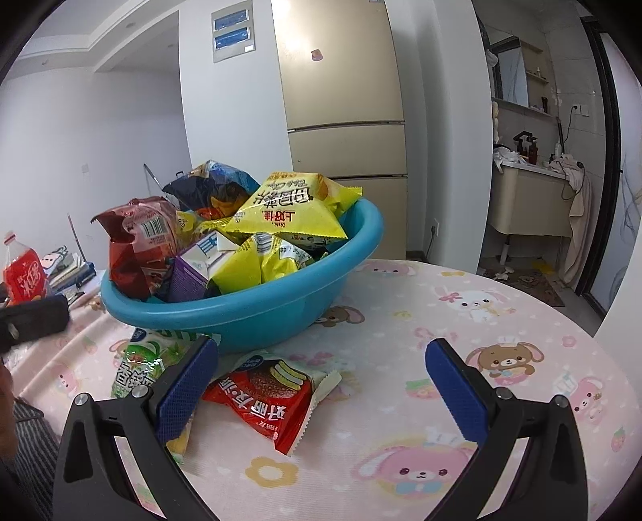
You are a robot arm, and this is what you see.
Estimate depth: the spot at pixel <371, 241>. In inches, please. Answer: 7.9 in.
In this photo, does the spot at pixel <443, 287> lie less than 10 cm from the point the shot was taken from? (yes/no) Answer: No.
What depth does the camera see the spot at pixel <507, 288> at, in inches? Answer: 10.5 in.
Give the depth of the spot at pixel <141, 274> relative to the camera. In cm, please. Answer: 18.3 cm.
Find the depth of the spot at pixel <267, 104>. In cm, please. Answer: 133.0 cm.
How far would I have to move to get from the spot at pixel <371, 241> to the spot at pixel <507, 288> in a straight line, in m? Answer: 0.229 m.
